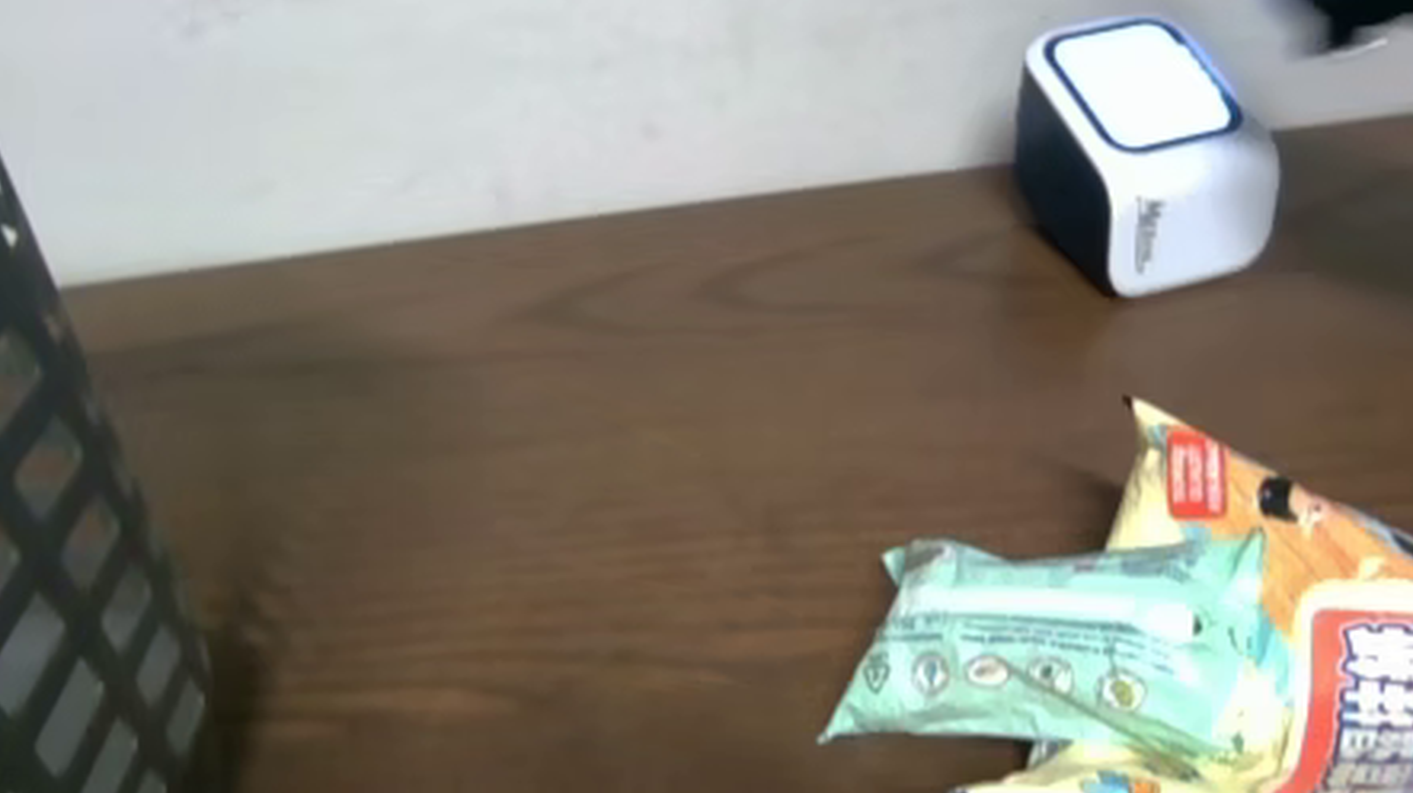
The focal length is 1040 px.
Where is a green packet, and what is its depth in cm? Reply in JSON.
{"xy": [1088, 650], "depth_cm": 28.3}
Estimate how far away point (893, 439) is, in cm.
43.1
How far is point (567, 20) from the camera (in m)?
0.53
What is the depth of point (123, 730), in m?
0.26
